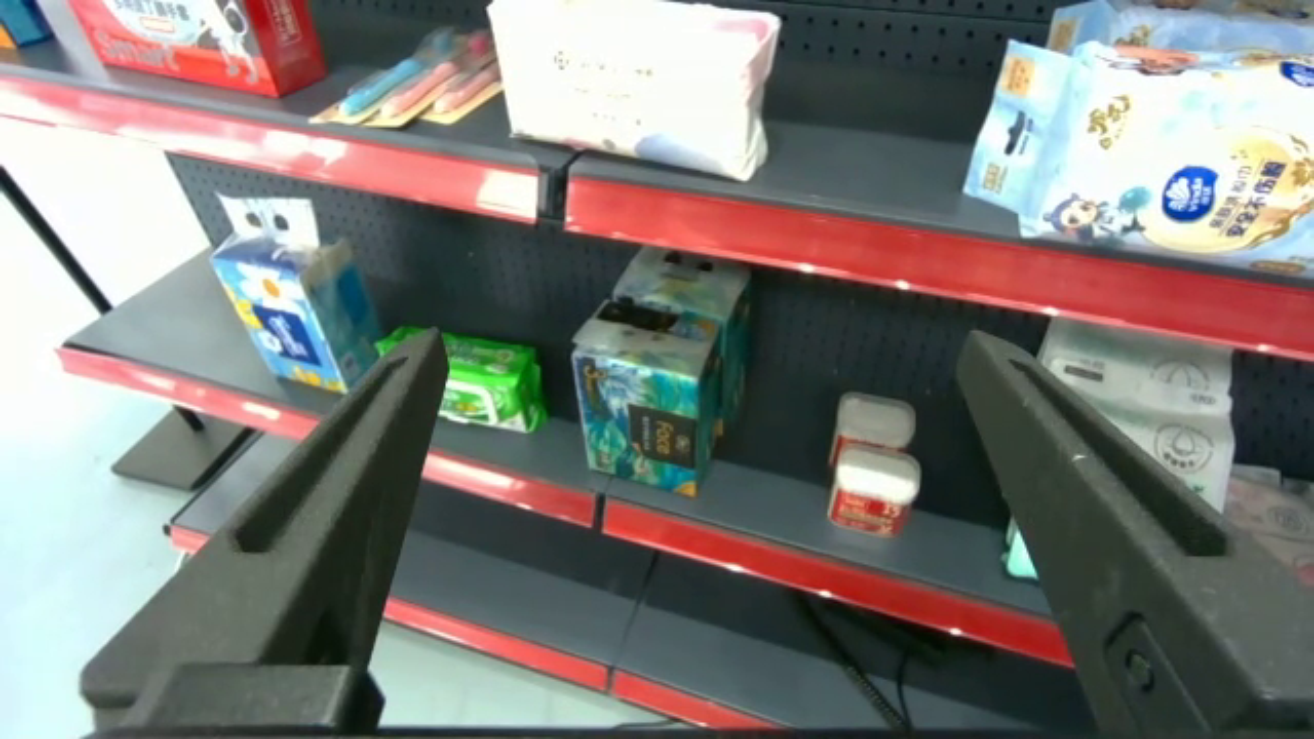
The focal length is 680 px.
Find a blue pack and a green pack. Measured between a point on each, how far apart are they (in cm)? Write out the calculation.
Blue pack: at (288, 306), depth: about 75.6 cm
Green pack: at (483, 380), depth: about 75.2 cm
Gap across the image: about 23.5 cm
Depth gap = 75.6 - 75.2 = 0.4 cm
Total distance = sqrt(gap across the image^2 + depth gap^2) = sqrt(23.5^2 + 0.4^2) = 23.5 cm
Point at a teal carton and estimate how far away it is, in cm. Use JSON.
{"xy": [662, 370], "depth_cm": 63.4}
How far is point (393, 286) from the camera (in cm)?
92.2
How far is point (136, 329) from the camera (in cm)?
91.2
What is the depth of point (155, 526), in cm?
118.4
